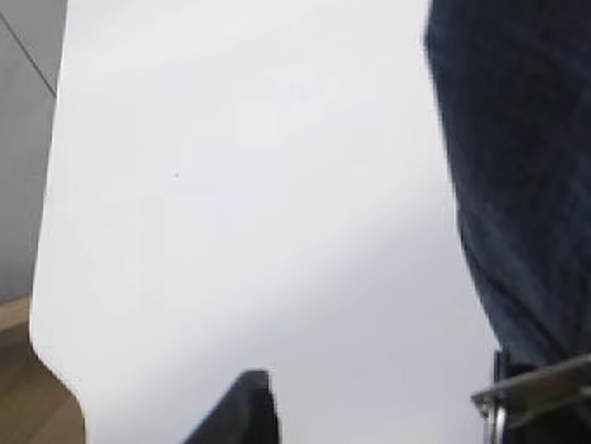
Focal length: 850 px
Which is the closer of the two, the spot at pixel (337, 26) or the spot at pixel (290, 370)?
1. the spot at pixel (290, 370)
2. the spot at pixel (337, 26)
1
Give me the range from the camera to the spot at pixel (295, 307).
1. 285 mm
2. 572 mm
1
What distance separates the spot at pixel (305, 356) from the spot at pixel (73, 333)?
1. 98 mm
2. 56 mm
1
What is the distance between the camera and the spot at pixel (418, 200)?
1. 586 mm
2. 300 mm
2
